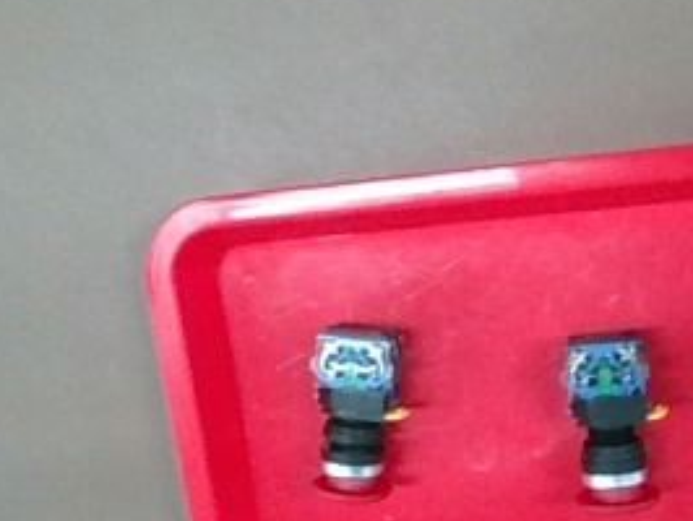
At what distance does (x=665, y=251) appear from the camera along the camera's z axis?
0.43 meters

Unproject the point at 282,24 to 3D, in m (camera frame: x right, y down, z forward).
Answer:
(-0.026, -0.102, 0.470)

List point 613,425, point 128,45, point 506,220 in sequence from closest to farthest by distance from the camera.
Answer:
point 613,425 < point 506,220 < point 128,45

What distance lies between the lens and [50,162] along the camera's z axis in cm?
50.6

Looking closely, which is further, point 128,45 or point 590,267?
point 128,45

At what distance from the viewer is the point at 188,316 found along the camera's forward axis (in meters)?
0.47

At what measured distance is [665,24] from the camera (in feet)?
1.40

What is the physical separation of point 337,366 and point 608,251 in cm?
13.0

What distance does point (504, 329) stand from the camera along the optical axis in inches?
18.00

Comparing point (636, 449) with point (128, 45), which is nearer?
point (636, 449)

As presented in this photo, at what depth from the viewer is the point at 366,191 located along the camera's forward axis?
43.9cm

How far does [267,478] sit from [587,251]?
0.19 metres

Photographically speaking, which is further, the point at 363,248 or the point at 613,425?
the point at 363,248

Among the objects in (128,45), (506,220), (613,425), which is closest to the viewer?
(613,425)

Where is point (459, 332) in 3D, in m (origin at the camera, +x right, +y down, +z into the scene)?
(0.052, 0.033, 0.463)

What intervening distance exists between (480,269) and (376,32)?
0.11 m

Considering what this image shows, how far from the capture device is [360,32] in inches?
18.14

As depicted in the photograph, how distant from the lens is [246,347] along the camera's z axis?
1.610 feet

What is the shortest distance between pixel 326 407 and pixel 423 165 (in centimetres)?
11.7

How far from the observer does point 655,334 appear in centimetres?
43.9

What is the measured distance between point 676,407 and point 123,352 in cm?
26.6

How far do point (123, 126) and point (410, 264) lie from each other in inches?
5.79

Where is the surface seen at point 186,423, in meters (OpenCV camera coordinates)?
(-0.073, 0.076, 0.476)
